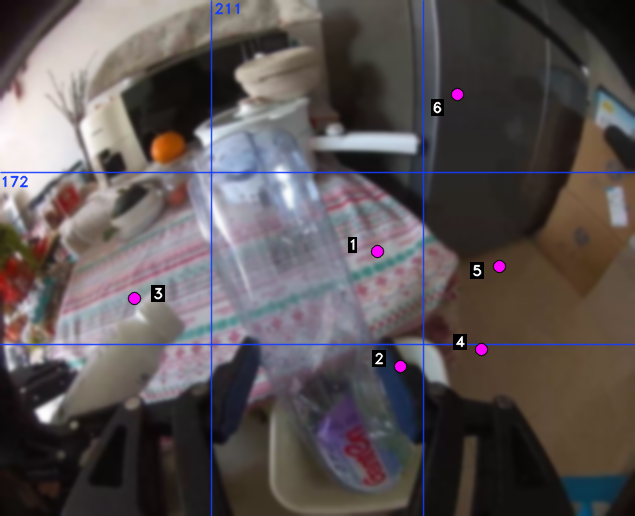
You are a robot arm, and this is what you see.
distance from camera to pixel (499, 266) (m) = 0.664
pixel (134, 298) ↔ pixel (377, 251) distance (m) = 0.425
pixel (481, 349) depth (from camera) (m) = 0.513
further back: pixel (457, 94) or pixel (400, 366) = pixel (457, 94)
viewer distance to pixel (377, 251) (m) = 0.340
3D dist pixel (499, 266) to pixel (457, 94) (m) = 0.598
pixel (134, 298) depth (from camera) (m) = 0.351
